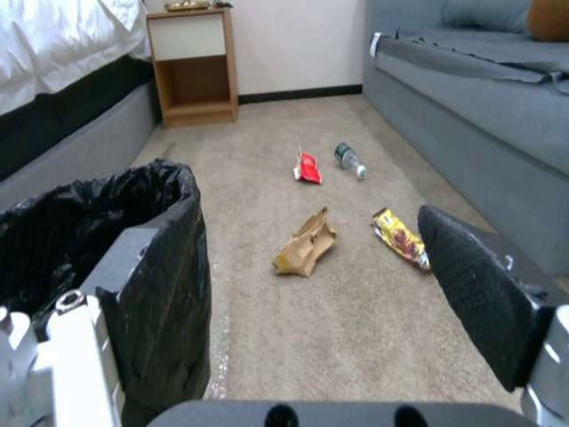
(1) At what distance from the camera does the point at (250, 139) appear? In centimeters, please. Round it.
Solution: About 142 cm.
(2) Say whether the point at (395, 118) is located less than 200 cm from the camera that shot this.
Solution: Yes.
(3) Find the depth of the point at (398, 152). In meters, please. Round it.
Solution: About 1.20 m.
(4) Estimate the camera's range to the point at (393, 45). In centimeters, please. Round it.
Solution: About 131 cm.
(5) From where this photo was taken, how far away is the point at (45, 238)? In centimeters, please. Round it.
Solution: About 41 cm.
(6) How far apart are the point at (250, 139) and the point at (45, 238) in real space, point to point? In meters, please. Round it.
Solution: About 1.07 m.
